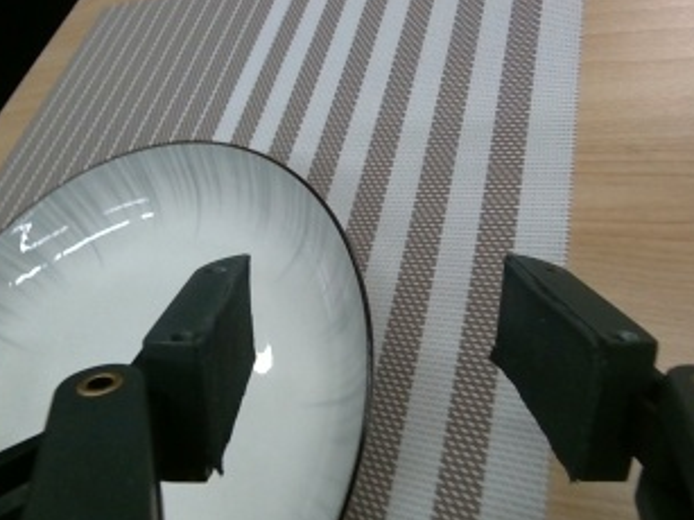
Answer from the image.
Comparing the plate @ (141, 274) and the spot at pixel (532, 150), the smaller distance from the camera belongs to the spot at pixel (532, 150).
Seen from the camera, the spot at pixel (240, 494) lies at a depth of 14.0 cm.
The spot at pixel (161, 220) is more remote from the camera than the spot at pixel (263, 369) by 3.5 cm.
Measured from the camera, the spot at pixel (150, 227) is 19.3 cm away.
Weighing the spot at pixel (331, 143) against the spot at pixel (582, 254) for camera distance, the nearer is the spot at pixel (582, 254).
